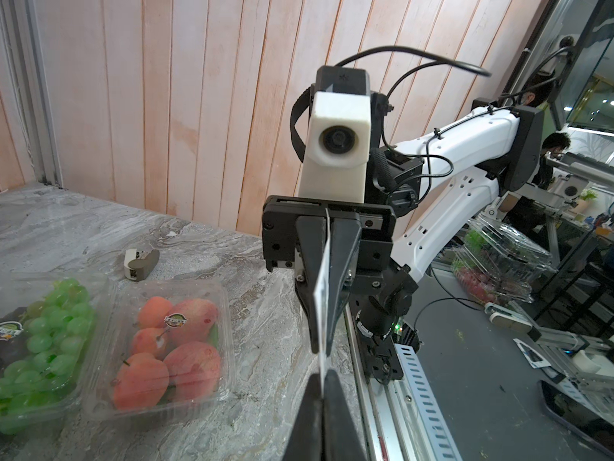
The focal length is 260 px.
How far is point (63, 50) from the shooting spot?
0.56m

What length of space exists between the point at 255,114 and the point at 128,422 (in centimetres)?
55.9

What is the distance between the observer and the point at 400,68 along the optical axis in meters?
0.58

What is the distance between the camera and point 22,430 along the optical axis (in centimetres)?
26.3

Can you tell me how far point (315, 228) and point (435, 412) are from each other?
390 millimetres

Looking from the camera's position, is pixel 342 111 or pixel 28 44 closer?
pixel 342 111

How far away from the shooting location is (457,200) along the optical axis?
408 millimetres

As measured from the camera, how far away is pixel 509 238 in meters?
0.64

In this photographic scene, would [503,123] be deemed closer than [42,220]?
Yes

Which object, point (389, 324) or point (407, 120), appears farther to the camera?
point (407, 120)

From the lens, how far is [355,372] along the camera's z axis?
41.1 cm

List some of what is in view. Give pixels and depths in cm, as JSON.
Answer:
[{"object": "grey marble tabletop", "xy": [272, 319], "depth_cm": 45.4}, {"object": "thin white sheet", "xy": [322, 302], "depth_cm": 11.7}]

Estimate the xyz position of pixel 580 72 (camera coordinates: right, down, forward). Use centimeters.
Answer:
(54.8, -29.4, 48.5)

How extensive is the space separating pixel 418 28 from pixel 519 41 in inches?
9.29

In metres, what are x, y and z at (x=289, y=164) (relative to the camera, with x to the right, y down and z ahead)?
(-0.041, -0.154, 0.663)

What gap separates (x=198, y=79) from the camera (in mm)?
588

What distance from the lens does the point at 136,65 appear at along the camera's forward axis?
0.58 metres

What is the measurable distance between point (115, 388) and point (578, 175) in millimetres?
902
